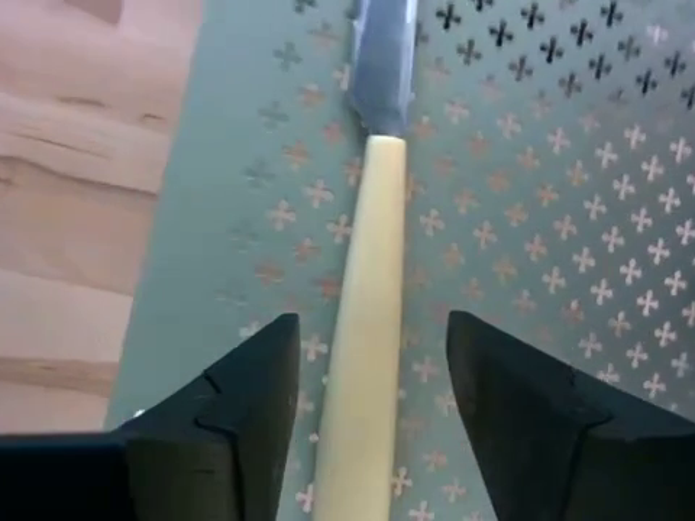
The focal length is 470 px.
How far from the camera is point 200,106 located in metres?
0.12

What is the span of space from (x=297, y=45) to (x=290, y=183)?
0.04m

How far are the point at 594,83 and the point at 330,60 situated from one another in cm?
7.6

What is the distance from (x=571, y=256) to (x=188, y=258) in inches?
4.15

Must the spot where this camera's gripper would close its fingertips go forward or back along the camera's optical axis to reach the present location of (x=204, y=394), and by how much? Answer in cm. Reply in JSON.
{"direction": "back", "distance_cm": 4.1}

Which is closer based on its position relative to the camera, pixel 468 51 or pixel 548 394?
pixel 548 394

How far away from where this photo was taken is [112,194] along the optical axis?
0.794 ft

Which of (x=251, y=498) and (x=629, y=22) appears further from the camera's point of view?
(x=629, y=22)

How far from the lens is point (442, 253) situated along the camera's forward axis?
130 mm

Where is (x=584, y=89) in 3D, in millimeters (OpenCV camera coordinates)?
(68, -49, 135)

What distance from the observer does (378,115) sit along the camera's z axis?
0.403ft

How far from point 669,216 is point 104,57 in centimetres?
26.0

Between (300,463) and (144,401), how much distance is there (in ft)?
0.14

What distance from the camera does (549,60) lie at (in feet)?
0.44

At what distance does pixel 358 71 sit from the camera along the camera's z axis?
4.82 inches

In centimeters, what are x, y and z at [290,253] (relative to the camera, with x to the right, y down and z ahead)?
(-1.5, -0.2, 12.3)

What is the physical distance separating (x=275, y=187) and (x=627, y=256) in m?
0.10

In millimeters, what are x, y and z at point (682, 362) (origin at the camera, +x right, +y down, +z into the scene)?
(100, 30, 141)

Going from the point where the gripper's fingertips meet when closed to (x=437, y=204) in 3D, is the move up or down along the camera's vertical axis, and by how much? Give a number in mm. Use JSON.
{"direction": "up", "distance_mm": 33}

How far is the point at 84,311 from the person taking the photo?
0.791ft

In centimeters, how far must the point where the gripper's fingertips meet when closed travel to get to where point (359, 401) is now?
1.7

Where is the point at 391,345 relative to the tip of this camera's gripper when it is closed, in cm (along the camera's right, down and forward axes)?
(0.2, 0.3, 0.5)

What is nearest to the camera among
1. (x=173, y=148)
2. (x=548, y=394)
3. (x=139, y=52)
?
(x=548, y=394)

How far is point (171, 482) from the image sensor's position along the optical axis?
0.04 meters

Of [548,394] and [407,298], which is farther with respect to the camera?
[407,298]

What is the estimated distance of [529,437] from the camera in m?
0.07

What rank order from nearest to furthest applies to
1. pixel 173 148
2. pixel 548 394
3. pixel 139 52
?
pixel 548 394 → pixel 173 148 → pixel 139 52
